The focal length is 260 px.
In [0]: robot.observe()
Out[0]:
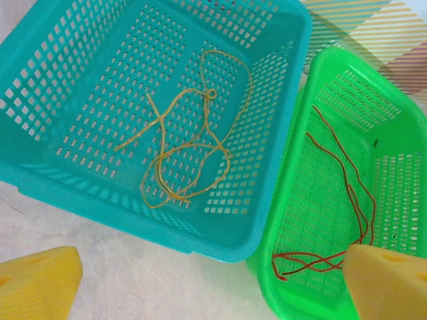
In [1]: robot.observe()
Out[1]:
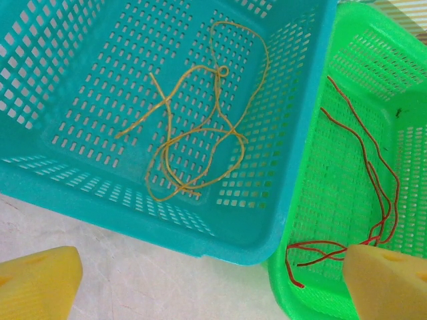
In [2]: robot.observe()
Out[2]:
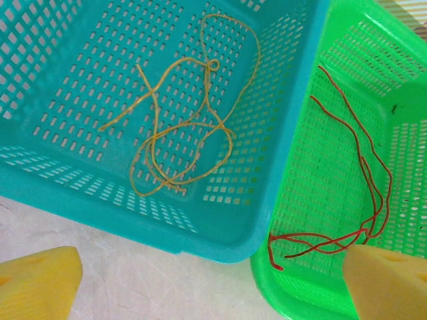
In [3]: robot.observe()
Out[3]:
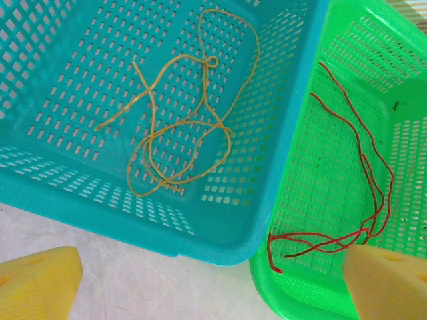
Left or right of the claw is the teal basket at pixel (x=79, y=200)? left
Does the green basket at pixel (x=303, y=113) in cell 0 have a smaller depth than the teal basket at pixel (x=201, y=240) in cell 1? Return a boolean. false
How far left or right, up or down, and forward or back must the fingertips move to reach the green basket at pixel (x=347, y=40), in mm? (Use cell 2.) right 189 millimeters, up 65 millimeters, forward 324 millimeters
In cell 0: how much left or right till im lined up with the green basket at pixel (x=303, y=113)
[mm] right 114 millimeters
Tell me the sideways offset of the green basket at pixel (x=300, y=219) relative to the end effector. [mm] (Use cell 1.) right 120 millimeters
